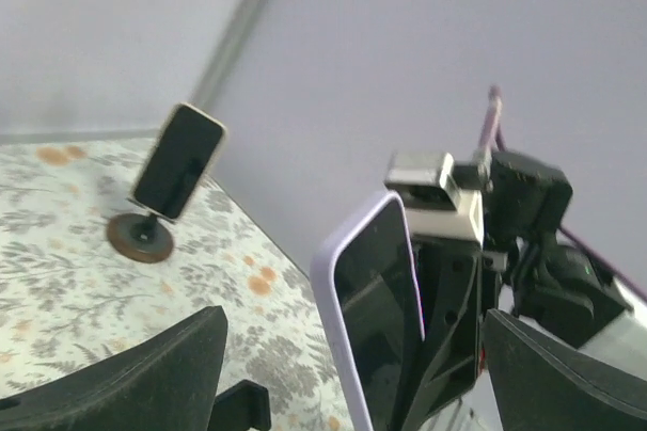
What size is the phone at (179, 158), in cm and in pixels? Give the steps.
Real size ≈ 15.1 cm
Endpoints: (150, 210), (205, 114)
Size in the image = √((205 − 150)² + (210 − 114)²) = 111 px
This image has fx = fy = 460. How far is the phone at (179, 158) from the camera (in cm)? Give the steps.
Depth = focal length × real size ÷ size in the image = 460 × 15.1 ÷ 111 = 62.6 cm
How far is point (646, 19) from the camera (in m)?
0.612
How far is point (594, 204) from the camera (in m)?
0.697
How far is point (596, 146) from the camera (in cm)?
67.4
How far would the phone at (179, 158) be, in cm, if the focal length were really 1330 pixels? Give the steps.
Depth = focal length × real size ÷ size in the image = 1330 × 15.1 ÷ 111 = 180.9 cm
